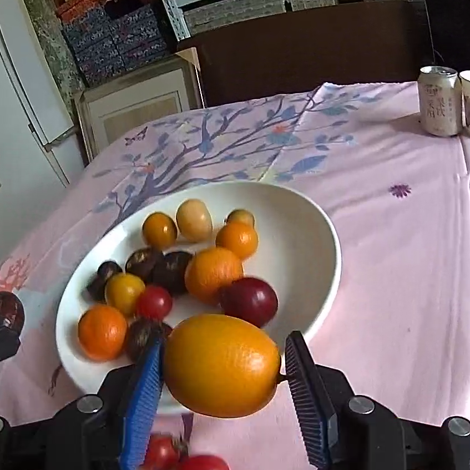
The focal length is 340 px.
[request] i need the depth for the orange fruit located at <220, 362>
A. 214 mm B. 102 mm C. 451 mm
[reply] B
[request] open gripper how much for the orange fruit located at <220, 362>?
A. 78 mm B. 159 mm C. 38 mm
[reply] C
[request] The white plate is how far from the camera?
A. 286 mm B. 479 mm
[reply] A
